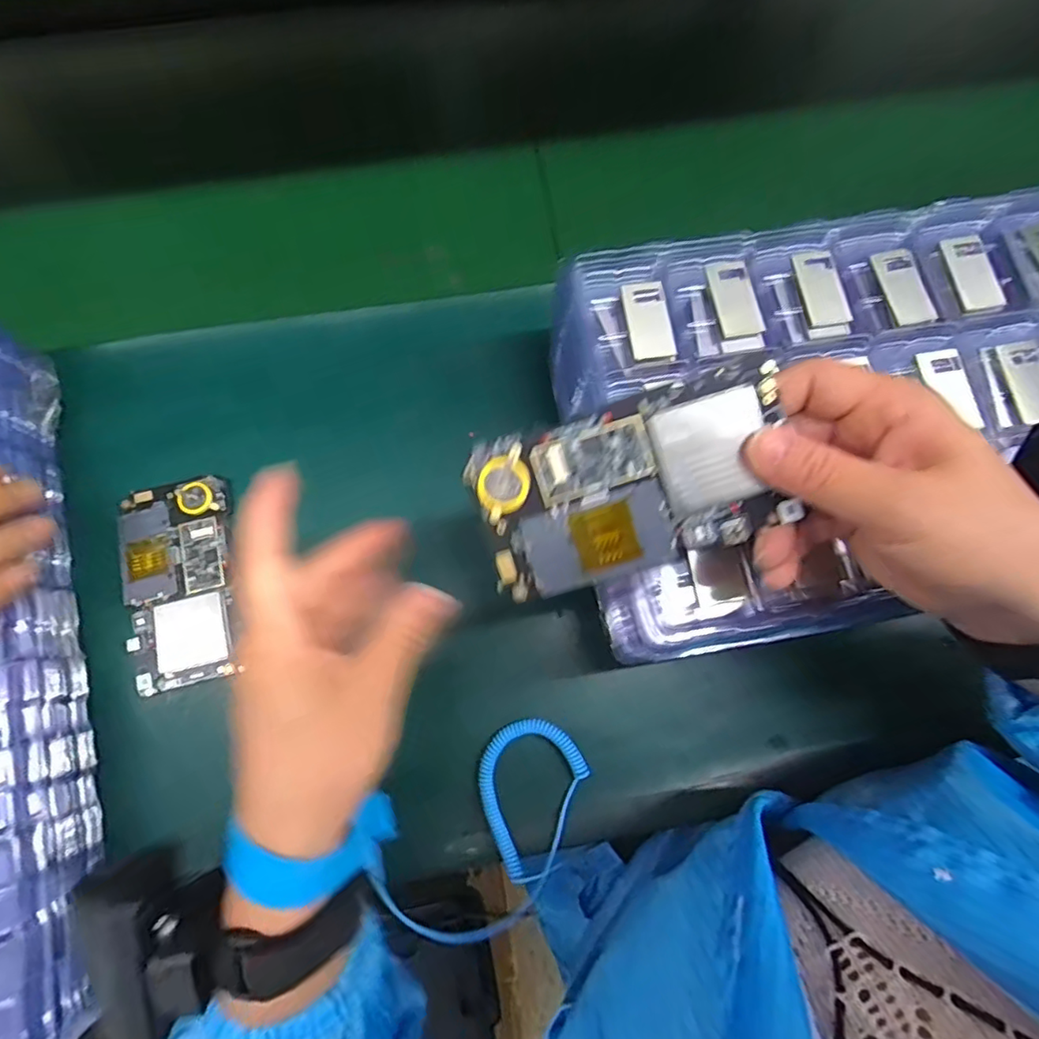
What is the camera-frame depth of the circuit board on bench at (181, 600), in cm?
35.8
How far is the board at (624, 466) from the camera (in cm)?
22.9
